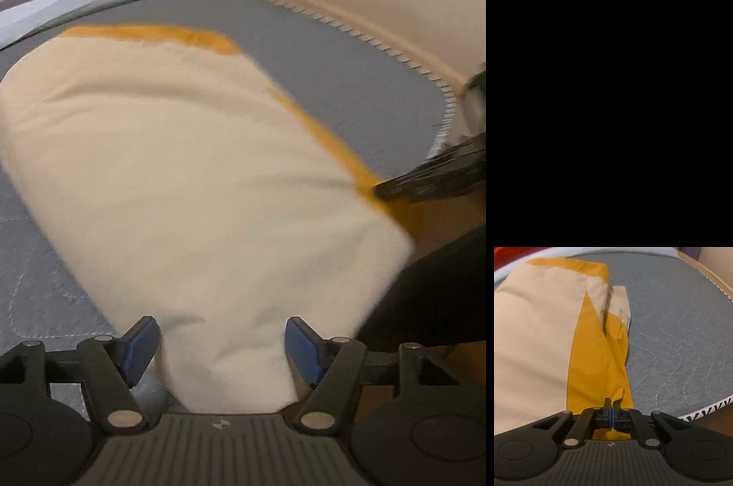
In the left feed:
Between the spot at (413, 410) and the pale blue sheet at (11, 23), which is at greater depth?
Answer:
The pale blue sheet at (11, 23).
Identify whichever of the spot at (321, 485) and the spot at (344, 110) lies farther from the camera.
Answer:
The spot at (344, 110).
the spot at (433, 82) further from lens than the spot at (13, 198)
True or false?
Answer:
True.
The spot at (398, 403): more than 3.3cm from the lens or not? True or false?
Answer:
True.
Distance from camera to the spot at (349, 23): does it exceed 200cm? True or false?
Answer:
False.
